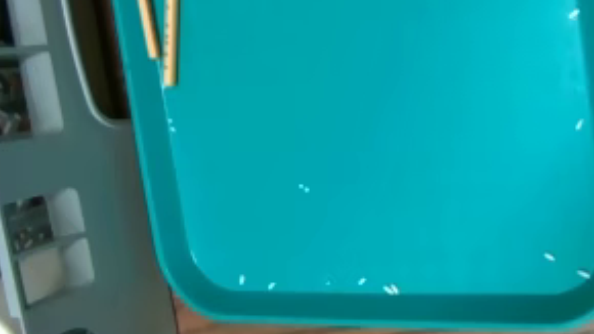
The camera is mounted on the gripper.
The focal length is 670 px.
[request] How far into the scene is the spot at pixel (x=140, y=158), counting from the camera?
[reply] 45.6 centimeters.
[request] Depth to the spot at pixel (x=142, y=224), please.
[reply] 47.2 centimeters.
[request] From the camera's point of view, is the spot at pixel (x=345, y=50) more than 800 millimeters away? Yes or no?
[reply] No.
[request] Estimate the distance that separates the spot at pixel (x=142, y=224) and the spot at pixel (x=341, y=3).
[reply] 20.7 centimeters.
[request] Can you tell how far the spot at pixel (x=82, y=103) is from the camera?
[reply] 44.4 centimeters.
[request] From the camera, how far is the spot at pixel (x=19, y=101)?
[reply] 42.1 centimeters.
